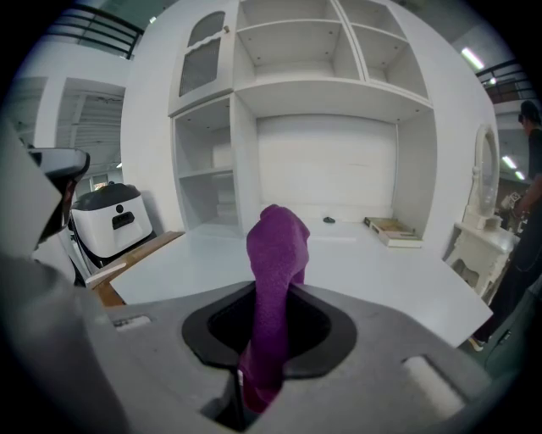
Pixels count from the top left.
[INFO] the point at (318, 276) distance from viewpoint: 27 cm
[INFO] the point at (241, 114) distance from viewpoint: 36 cm
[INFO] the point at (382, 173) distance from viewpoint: 49 cm
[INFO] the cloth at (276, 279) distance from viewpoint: 9 cm
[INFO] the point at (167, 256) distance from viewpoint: 34 cm
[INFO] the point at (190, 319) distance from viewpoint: 5 cm
